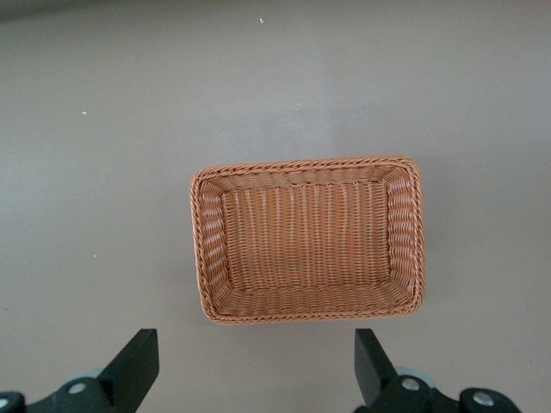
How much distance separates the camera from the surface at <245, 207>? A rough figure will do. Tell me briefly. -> The surface at <245, 207> has a depth from the camera of 22 in.
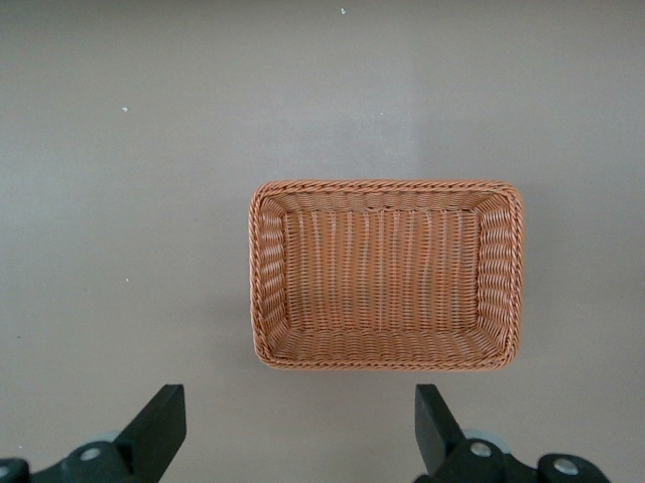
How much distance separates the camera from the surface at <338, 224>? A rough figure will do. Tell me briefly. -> The surface at <338, 224> has a depth from the camera of 21 in.
